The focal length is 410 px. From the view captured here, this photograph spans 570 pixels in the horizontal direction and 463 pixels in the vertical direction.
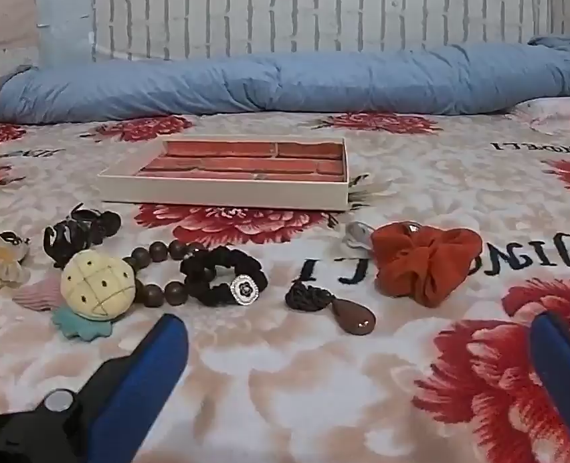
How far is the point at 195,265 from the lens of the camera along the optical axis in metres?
0.330

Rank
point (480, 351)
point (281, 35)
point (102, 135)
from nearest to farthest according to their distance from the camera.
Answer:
point (480, 351)
point (102, 135)
point (281, 35)

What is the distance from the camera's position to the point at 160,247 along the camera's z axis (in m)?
0.383

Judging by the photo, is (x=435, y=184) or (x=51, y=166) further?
(x=51, y=166)

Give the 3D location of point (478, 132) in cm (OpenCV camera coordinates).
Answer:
(42.7, -21.8, 82.8)

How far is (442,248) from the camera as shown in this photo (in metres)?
0.283

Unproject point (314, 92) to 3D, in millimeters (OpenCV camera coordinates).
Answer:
(72, -361, 1033)

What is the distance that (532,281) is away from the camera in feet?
0.996

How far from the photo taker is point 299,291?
12.15 inches

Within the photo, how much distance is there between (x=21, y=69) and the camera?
120.0cm

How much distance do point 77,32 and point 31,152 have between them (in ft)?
2.931

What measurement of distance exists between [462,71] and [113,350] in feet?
3.512

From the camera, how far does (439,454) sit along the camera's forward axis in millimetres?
170

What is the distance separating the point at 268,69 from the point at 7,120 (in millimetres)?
903

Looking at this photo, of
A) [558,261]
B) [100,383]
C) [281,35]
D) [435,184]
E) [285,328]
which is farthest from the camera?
[281,35]

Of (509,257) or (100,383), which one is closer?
(100,383)

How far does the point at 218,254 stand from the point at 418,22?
1.355 m

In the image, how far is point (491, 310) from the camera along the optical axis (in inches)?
10.85

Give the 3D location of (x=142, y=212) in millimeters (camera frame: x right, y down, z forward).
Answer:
(-177, -21, 491)

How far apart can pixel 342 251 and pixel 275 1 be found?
1256mm

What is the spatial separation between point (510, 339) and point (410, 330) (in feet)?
0.228

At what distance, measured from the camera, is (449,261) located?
280 millimetres
